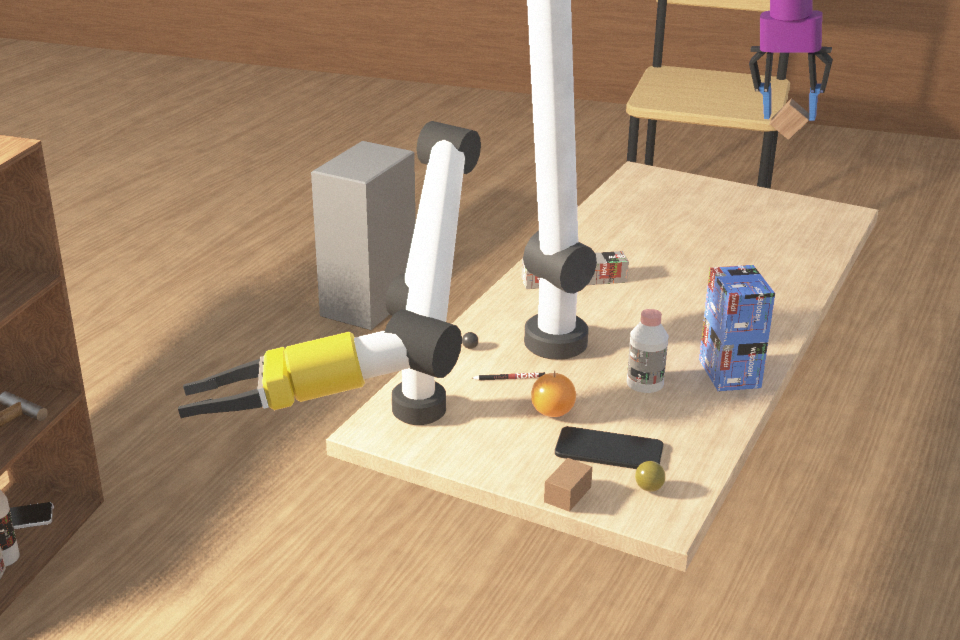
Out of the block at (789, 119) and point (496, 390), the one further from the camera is the block at (789, 119).
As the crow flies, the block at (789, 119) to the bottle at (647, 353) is 1.9 feet.
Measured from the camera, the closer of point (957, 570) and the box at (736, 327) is the box at (736, 327).
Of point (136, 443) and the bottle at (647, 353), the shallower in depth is the bottle at (647, 353).
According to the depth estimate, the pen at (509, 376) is 6.1 feet from the camera.
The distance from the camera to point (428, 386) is 5.7 feet.
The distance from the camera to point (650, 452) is 5.5 feet.
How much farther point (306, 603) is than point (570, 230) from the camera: 1.9 feet.
